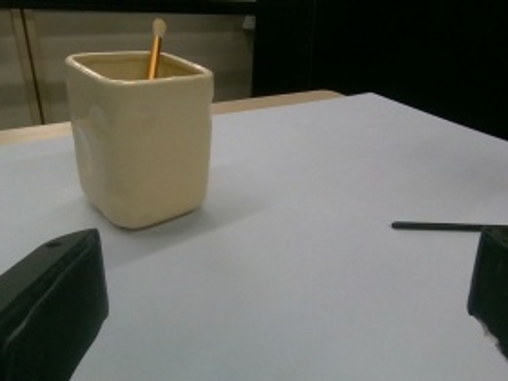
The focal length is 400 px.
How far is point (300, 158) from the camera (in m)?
0.435
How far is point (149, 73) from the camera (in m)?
0.300
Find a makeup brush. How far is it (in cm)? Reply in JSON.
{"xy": [158, 24], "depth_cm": 30.2}
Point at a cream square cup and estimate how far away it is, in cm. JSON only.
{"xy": [140, 118], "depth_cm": 24.3}
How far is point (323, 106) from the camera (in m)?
0.615
